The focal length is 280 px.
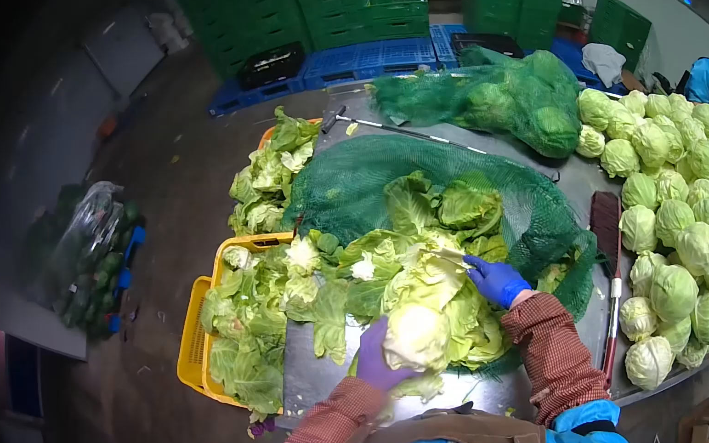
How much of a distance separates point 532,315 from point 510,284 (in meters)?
0.07

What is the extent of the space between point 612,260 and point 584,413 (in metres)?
0.47

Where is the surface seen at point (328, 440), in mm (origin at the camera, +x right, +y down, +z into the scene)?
(-51, 326, 335)

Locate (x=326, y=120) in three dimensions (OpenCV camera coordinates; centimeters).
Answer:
(-10.3, -34.6, 92.4)

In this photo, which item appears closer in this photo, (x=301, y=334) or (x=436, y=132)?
(x=301, y=334)

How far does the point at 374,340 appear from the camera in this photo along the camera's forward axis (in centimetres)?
44.3

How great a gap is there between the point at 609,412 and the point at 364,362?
39.6 centimetres

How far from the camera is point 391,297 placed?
499 millimetres

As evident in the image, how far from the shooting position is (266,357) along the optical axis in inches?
30.01

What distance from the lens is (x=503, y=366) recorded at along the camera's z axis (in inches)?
17.87

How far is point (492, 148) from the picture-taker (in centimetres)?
73.9

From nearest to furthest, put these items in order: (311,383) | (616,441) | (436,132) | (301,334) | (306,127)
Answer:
(616,441), (311,383), (301,334), (436,132), (306,127)

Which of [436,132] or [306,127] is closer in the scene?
[436,132]

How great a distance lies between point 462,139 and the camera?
0.77m

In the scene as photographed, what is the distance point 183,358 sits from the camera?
1275 millimetres

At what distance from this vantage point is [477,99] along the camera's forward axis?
0.70m

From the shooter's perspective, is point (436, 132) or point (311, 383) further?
point (436, 132)

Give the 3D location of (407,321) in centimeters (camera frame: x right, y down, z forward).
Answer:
(8.2, 15.9, 42.6)

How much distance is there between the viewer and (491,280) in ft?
1.32

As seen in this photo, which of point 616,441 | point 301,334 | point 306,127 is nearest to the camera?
point 616,441

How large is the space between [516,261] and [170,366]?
2.21 meters

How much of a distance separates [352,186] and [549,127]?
0.53m

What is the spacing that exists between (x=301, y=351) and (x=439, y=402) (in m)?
0.33
